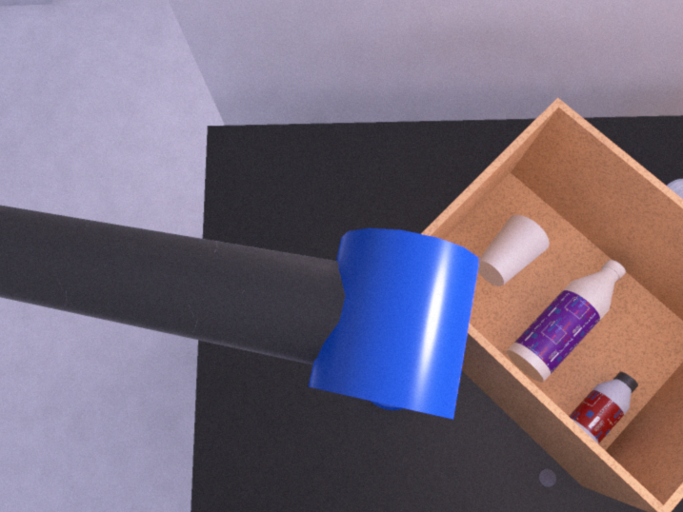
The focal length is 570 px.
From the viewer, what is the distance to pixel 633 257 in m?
0.850

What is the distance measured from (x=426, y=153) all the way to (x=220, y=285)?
2.364ft

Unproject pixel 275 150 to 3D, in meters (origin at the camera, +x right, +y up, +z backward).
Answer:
(-0.110, 0.176, -0.954)

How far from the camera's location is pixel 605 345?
2.854 ft

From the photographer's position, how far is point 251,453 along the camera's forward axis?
84.0cm

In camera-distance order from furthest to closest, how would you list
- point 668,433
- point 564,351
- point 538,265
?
1. point 538,265
2. point 564,351
3. point 668,433

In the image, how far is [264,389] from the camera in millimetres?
862

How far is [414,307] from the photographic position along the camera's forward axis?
0.256 m

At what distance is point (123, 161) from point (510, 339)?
151.6cm

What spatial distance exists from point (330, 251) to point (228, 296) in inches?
24.91

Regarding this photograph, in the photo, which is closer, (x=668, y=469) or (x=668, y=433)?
(x=668, y=469)

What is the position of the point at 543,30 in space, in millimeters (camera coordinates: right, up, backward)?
(306, 342, -879)

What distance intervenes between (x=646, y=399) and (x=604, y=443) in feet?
0.305

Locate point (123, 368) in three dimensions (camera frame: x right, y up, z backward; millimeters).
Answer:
(-681, -352, -1758)

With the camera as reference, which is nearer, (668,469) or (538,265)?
(668,469)

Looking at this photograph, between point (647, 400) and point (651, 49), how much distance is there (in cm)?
55.3

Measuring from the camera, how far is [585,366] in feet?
2.831

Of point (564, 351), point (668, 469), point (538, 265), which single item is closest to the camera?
point (668, 469)

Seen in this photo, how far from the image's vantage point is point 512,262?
2.689ft

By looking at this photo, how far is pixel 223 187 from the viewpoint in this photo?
3.083 feet

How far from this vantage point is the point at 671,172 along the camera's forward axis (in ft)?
3.077

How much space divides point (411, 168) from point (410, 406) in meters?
0.733
